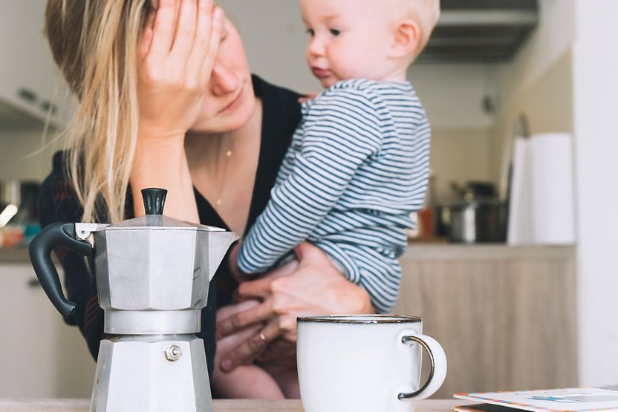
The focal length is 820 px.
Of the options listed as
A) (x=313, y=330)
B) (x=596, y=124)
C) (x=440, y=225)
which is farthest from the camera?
(x=440, y=225)

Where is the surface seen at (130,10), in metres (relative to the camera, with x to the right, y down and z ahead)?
(-0.22, -0.24, 1.00)

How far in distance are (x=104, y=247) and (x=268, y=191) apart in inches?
21.9

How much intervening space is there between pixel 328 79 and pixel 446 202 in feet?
7.14

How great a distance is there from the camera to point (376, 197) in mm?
1136

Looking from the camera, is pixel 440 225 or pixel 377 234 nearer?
pixel 377 234

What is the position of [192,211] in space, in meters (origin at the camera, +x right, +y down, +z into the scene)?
(-0.15, 0.01, 1.02)

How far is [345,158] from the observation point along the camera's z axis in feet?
3.48

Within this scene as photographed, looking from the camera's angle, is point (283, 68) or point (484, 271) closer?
point (484, 271)

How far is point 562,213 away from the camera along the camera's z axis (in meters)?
1.89

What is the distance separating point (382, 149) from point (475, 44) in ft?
6.21

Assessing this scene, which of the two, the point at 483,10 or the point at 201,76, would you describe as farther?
the point at 483,10

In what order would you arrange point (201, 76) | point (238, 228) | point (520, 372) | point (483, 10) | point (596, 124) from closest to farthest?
point (201, 76), point (238, 228), point (596, 124), point (520, 372), point (483, 10)

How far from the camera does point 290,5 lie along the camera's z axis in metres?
3.57

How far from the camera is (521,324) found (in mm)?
2069

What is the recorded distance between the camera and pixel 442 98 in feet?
11.4

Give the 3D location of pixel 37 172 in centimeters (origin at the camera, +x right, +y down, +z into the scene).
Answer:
(-114, -14, 338)

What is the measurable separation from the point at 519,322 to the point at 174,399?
1.57m

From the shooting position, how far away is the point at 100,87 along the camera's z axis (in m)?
0.99

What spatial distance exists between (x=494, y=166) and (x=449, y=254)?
4.62ft

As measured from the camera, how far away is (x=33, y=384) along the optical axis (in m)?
2.50

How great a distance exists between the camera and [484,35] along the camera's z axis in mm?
2725

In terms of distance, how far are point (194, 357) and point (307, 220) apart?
0.41 metres
